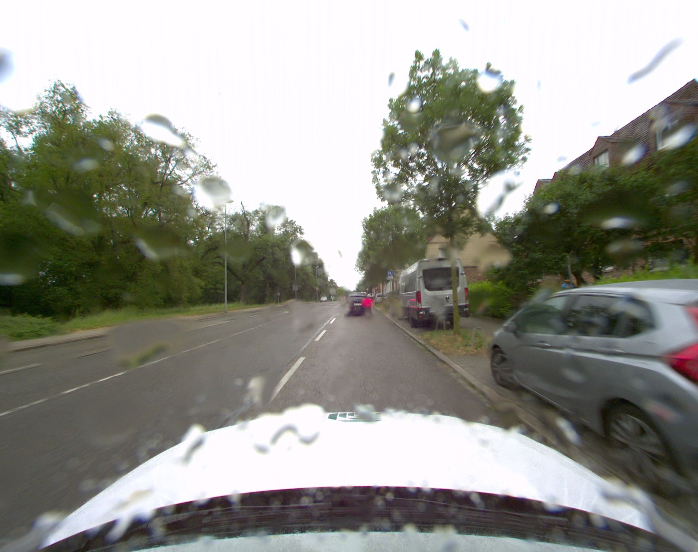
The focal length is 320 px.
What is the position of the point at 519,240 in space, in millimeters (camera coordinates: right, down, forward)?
(6446, -1315, 12229)

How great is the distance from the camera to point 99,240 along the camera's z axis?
105ft

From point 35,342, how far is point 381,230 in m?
22.4

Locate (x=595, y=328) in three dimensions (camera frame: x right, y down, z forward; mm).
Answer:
(2448, 522, 3179)

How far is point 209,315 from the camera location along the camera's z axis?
26.4 meters

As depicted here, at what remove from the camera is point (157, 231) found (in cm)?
3122

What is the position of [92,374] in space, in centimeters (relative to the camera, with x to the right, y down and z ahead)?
(-512, 194, 637)

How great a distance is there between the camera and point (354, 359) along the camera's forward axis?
7470 mm

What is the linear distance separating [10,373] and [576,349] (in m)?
10.4

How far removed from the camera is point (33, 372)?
685cm

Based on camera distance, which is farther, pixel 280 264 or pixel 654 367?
pixel 280 264

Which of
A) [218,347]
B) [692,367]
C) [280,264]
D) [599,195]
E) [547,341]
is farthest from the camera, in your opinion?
[280,264]

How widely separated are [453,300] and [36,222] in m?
33.5

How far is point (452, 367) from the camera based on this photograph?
6408 mm

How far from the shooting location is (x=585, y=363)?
9.58ft

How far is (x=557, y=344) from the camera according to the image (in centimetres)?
340

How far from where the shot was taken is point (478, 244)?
36.3m

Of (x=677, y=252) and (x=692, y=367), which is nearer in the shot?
(x=692, y=367)

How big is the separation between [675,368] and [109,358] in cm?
1030

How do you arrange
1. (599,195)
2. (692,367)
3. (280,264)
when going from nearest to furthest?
(692,367) → (599,195) → (280,264)

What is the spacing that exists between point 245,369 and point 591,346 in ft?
18.6

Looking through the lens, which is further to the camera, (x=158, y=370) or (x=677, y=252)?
(x=677, y=252)

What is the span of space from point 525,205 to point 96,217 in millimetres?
32943
